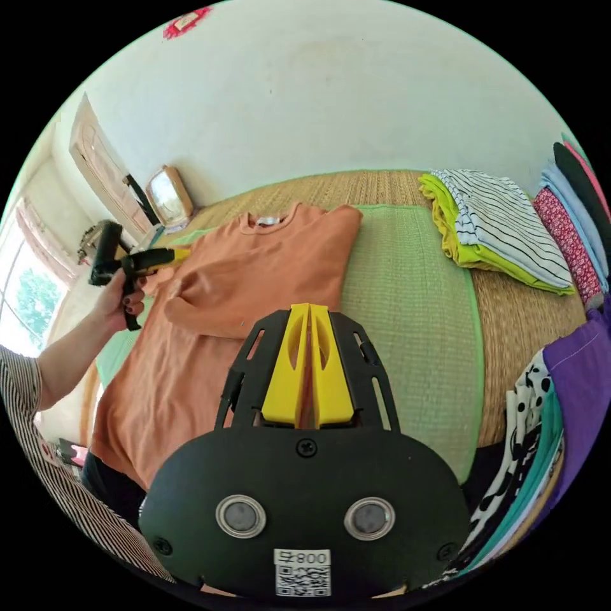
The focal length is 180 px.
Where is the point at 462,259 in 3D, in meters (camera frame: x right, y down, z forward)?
(0.234, -0.077, 0.205)

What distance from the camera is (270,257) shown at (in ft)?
1.183

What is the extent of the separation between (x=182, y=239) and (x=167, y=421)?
2.589 feet

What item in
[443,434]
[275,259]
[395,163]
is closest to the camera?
[443,434]

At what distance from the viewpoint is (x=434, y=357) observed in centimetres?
18.5

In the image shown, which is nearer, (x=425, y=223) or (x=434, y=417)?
(x=434, y=417)

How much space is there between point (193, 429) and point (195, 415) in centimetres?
2.3

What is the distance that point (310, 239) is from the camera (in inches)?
13.18

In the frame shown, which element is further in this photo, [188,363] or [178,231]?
[178,231]

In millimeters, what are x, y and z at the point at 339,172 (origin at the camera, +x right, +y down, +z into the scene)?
(115, -519, 546)

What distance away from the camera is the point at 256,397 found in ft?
0.209

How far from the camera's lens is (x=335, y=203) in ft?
1.422

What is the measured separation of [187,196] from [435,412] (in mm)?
1239

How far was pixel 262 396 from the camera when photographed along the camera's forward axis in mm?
65

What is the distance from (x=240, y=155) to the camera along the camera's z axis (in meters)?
0.559

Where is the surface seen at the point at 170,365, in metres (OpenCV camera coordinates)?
(-0.288, 0.112, 0.296)

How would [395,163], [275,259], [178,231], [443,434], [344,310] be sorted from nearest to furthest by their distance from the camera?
[443,434] → [344,310] → [275,259] → [395,163] → [178,231]

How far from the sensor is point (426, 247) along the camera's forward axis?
0.272 m

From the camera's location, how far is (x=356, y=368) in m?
0.076

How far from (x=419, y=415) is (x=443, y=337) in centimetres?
10.4

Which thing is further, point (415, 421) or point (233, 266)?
point (233, 266)

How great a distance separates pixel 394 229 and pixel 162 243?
1.212 m

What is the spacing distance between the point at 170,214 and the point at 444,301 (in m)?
1.384
